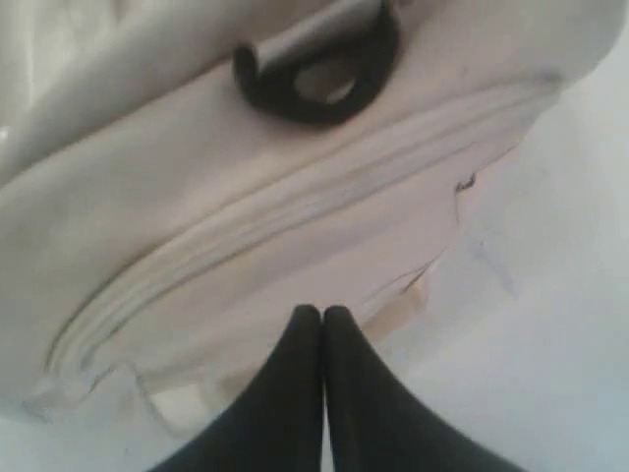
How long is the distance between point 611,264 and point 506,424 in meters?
0.147

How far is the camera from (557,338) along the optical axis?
1.204 feet

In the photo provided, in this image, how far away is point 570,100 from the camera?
373 millimetres

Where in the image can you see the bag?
(198, 196)

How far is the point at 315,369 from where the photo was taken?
0.092m

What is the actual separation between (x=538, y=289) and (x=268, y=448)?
350mm

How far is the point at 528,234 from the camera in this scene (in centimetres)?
36.6

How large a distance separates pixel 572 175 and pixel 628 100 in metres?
0.077

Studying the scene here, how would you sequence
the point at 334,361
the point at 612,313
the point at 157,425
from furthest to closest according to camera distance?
the point at 612,313 > the point at 157,425 > the point at 334,361

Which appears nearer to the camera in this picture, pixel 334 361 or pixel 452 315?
pixel 334 361

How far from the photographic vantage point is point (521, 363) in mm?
361

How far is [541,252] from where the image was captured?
367mm

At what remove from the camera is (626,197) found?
0.380m

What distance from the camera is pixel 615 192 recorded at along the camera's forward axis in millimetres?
379

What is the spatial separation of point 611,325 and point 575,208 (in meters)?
0.094

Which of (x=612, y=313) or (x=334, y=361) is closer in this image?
(x=334, y=361)

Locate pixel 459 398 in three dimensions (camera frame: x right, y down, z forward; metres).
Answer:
(0.105, 0.132, 0.351)

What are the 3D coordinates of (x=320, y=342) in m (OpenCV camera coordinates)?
(0.001, 0.026, 0.098)
